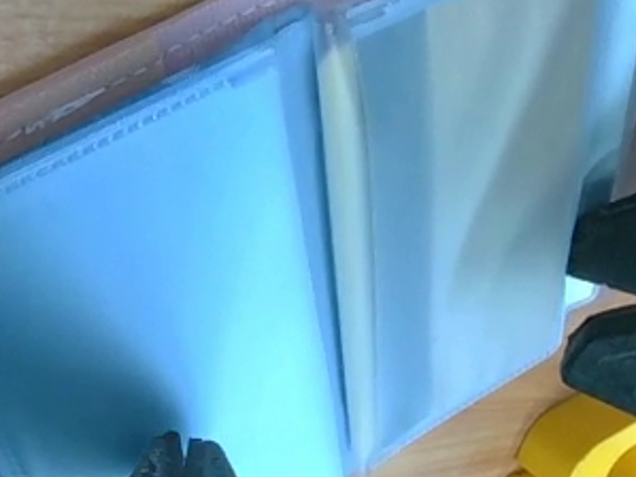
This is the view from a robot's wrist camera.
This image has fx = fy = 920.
Seen from the camera, of the spot at x=260, y=216 and the spot at x=24, y=60 the further one is the spot at x=260, y=216.
Between the spot at x=20, y=373 and the spot at x=475, y=405, the distance is 5 inches.
Out of the spot at x=20, y=373 and the spot at x=441, y=111, the one further from the camera is the spot at x=441, y=111.
Looking through the camera, the spot at x=522, y=269 is about 7 inches away.
Seen from the camera, the spot at x=475, y=405 lies at a depth of 9 inches.
The Euclidean distance from the spot at x=24, y=60 to the spot at x=441, y=111 measures 3 inches.
The distance from the camera to the spot at x=318, y=248 is 6 inches.
